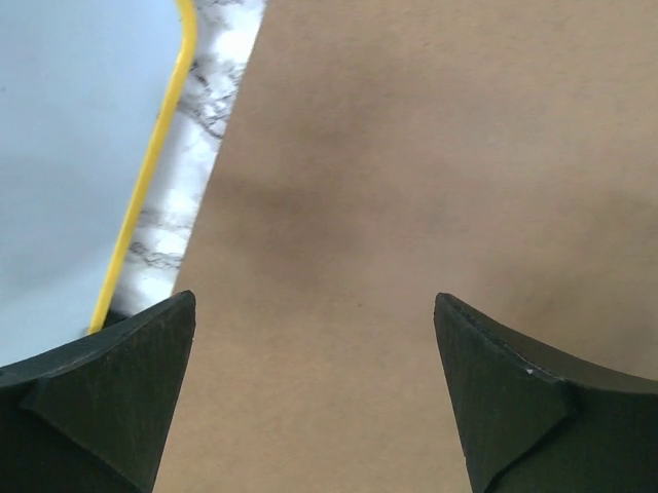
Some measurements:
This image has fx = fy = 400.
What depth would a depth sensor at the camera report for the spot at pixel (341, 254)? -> 21.0 cm.
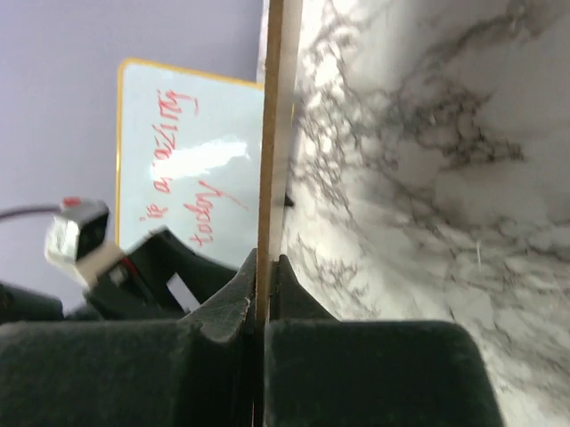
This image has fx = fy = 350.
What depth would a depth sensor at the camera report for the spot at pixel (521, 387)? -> 23.9 cm.
